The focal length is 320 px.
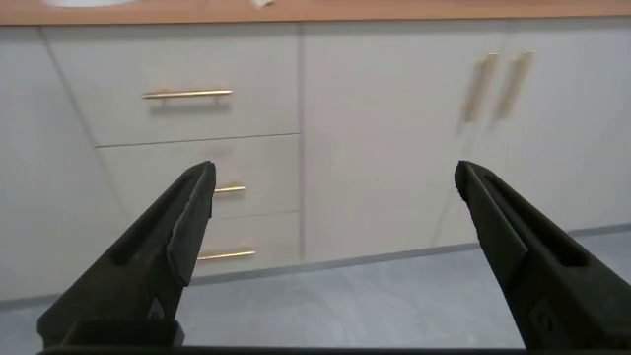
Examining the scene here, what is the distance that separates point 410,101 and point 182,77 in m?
0.452

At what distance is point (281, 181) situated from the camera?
0.767 m

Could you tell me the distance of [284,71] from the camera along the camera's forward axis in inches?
23.22

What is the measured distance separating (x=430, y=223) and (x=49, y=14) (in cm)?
99.1

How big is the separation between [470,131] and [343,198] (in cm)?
35.0

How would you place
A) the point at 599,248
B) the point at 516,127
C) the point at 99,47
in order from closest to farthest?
the point at 99,47, the point at 516,127, the point at 599,248

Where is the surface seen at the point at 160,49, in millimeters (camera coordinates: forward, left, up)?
(529, 253, 211)

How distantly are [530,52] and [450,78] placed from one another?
167 millimetres

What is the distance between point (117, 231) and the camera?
2.638 ft

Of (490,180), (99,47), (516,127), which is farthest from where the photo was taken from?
(516,127)

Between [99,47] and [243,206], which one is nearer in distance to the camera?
[99,47]

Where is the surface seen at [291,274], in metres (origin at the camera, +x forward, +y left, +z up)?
(1.011, 0.071, -0.303)

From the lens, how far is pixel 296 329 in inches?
34.41

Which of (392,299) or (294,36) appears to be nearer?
(294,36)

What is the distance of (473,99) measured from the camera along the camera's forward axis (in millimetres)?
712

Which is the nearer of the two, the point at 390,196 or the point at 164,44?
the point at 164,44

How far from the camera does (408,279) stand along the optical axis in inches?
39.21

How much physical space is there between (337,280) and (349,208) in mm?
267

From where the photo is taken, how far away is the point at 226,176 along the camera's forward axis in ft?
2.390

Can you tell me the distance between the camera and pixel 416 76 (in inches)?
25.44

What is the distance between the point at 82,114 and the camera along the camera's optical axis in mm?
586

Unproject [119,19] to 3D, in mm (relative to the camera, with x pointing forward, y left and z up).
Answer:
(479, 290, 237)

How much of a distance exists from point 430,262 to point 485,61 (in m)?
0.645
